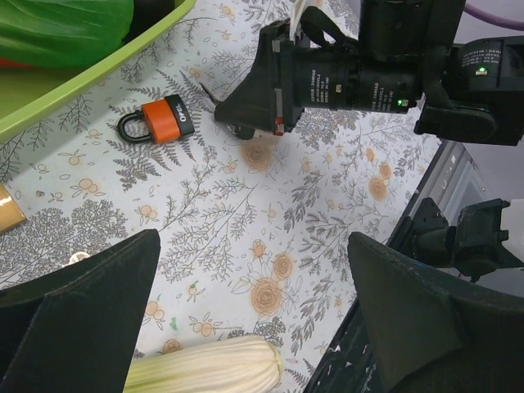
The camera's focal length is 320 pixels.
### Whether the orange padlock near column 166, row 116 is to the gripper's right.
No

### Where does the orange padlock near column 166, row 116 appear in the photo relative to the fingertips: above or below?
The orange padlock near column 166, row 116 appears above the fingertips in the photo.

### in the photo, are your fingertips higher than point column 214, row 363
Yes.

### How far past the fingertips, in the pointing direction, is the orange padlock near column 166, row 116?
19.3 cm or so.

